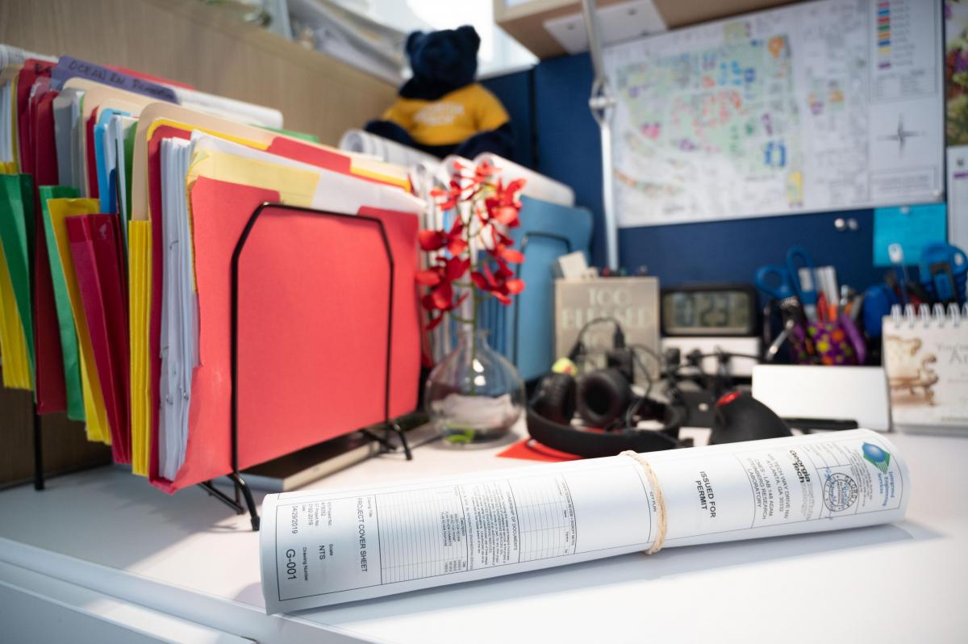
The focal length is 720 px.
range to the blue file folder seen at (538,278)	107.4 centimeters.
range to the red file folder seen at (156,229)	53.6 centimeters.
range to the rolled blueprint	47.4 centimeters.
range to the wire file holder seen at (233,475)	58.7 centimeters.
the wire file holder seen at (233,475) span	35.7 centimeters.
